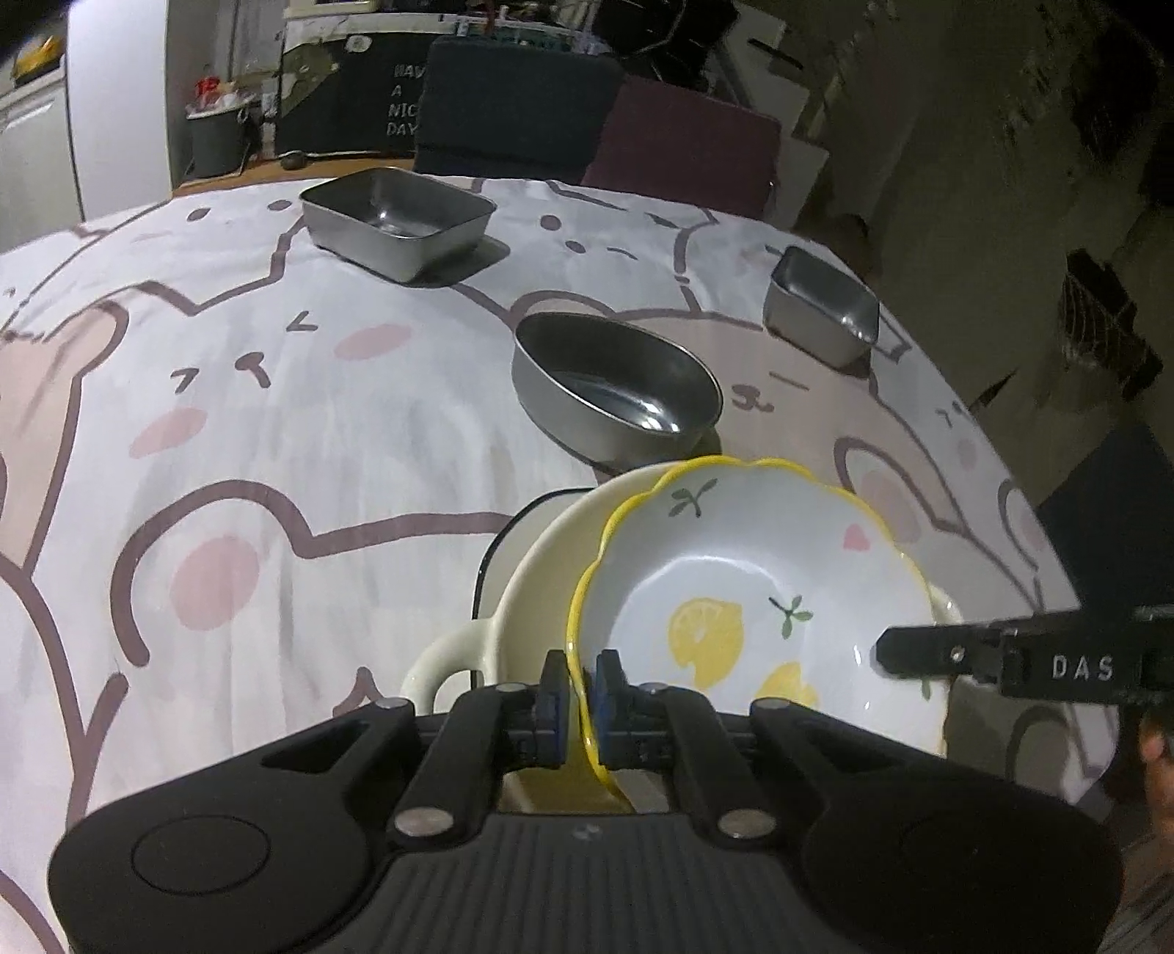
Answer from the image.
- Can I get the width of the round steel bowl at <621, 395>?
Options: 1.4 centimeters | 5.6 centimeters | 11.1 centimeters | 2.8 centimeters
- 11.1 centimeters
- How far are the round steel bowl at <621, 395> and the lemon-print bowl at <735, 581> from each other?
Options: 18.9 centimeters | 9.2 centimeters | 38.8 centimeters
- 18.9 centimeters
